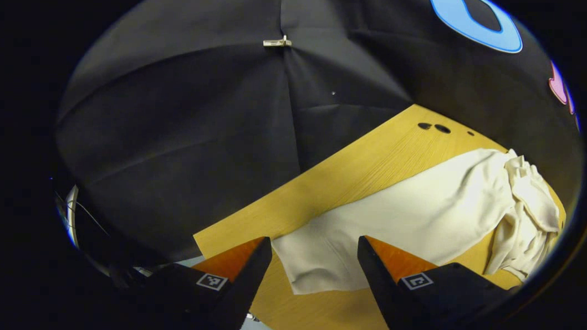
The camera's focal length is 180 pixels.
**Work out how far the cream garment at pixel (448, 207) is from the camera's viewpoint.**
17.7 centimeters

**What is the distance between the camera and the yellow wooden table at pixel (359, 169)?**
28.5 centimeters

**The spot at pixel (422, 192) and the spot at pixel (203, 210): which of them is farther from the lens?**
the spot at pixel (203, 210)

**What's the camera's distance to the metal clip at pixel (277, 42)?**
43.9 centimeters

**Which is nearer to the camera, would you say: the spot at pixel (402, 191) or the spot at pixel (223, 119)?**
the spot at pixel (402, 191)

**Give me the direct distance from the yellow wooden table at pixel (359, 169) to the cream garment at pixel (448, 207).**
16.8 centimeters

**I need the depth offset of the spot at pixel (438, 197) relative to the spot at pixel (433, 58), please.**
-10.7 centimeters

